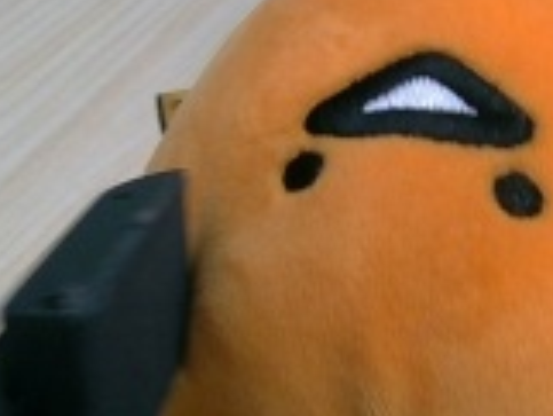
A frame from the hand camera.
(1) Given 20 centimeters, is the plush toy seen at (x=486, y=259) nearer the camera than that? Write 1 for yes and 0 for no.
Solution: 1
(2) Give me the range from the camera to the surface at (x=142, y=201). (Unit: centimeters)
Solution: 8.7 centimeters
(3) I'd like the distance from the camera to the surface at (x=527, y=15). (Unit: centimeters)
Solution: 9.3 centimeters
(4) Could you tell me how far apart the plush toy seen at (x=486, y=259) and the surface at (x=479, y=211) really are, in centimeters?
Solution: 0.6 centimeters
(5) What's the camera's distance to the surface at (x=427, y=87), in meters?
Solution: 0.089 meters
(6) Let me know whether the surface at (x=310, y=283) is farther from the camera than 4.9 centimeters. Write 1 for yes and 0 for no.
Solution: 1
